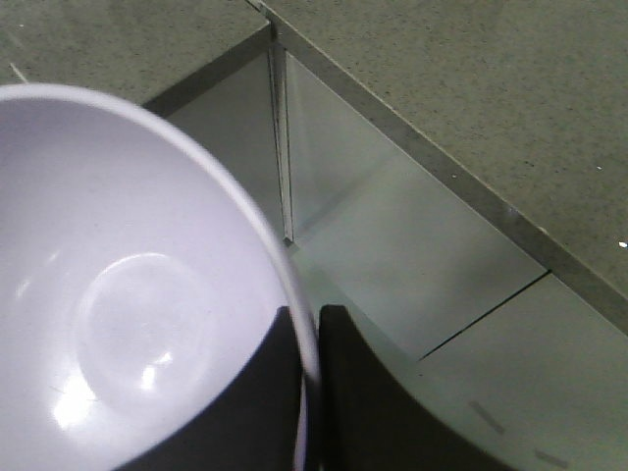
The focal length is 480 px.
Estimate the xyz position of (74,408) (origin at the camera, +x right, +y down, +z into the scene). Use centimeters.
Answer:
(-7.6, 6.1, 15.6)

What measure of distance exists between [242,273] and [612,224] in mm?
390

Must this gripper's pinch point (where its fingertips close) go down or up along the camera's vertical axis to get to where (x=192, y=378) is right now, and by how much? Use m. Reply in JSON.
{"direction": "down", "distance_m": 0.020}

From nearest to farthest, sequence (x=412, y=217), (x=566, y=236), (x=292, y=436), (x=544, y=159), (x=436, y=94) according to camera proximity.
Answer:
(x=292, y=436) < (x=566, y=236) < (x=544, y=159) < (x=436, y=94) < (x=412, y=217)

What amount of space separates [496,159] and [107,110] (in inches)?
15.46

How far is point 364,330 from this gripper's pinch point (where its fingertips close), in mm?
984

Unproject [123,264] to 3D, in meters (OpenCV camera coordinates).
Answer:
(-0.063, 0.016, 0.162)

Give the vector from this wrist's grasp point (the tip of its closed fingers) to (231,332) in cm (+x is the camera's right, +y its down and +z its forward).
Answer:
(-2.5, 0.5, 2.8)

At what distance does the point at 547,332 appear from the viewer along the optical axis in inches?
22.26

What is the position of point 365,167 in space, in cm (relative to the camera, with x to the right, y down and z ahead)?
(6.5, -6.4, 63.1)

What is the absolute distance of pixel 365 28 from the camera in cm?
52.3

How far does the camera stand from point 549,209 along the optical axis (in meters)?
0.430

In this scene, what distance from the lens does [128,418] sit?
0.155m

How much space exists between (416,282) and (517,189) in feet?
1.148

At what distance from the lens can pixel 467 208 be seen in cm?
49.6

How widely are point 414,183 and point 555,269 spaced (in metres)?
0.173

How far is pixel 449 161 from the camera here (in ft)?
1.515

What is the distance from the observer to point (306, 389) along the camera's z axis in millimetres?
99

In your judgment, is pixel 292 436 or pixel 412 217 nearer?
pixel 292 436

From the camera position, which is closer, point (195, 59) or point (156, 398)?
point (156, 398)

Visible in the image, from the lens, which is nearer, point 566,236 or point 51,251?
point 51,251

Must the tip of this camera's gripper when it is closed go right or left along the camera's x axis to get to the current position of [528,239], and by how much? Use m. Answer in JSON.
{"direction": "right", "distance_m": 0.194}

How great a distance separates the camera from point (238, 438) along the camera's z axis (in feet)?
0.216

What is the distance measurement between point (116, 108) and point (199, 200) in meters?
0.033

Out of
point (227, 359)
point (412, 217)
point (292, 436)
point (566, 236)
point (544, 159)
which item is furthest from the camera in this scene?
point (412, 217)

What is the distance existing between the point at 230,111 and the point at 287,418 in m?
0.604

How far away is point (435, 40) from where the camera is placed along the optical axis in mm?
514
